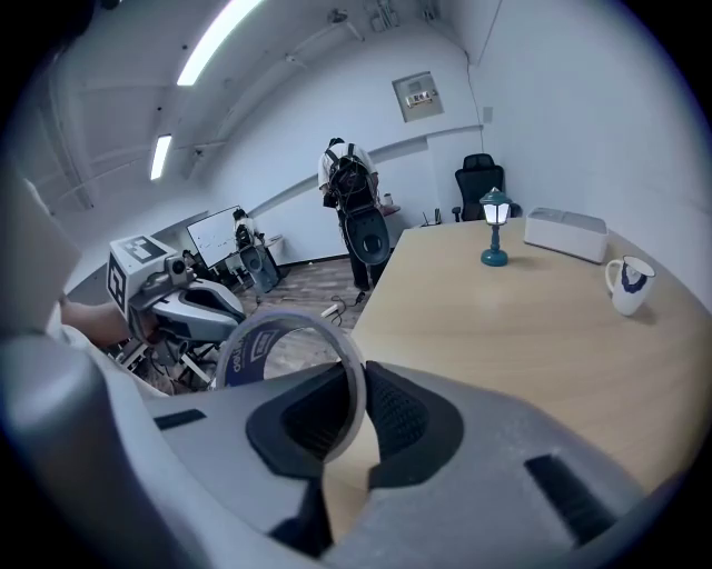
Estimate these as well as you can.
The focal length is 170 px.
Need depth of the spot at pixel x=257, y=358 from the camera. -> Roughly 10.8 cm from the viewpoint.
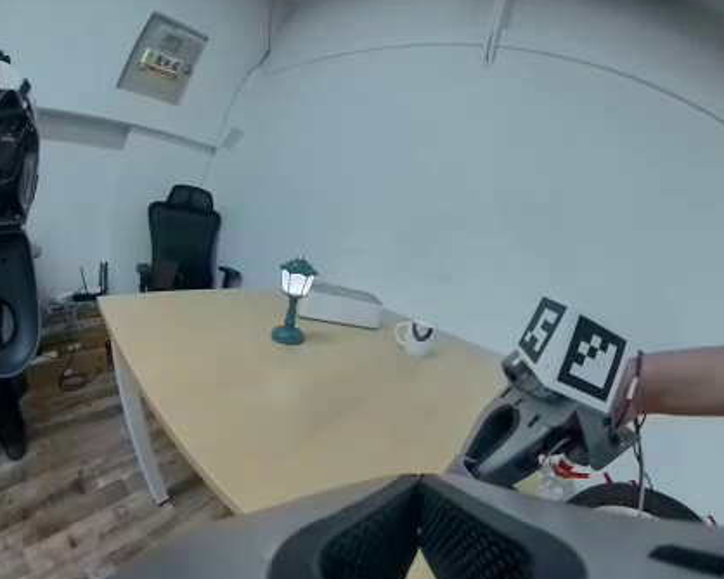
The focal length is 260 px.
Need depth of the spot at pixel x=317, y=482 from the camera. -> Roughly 23.7 cm from the viewpoint.
